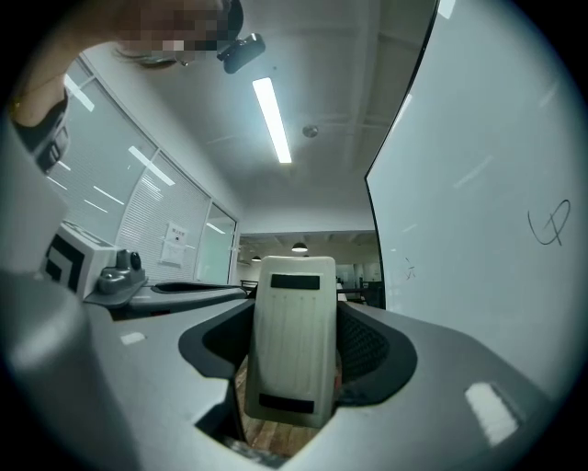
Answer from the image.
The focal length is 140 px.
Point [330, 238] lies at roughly 425.8cm from the camera.
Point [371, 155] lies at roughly 231.6cm from the camera.
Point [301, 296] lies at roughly 8.3cm from the camera.
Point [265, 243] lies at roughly 492.5cm from the camera.
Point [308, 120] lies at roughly 177.1cm from the camera.
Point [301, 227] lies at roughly 276.0cm from the camera.
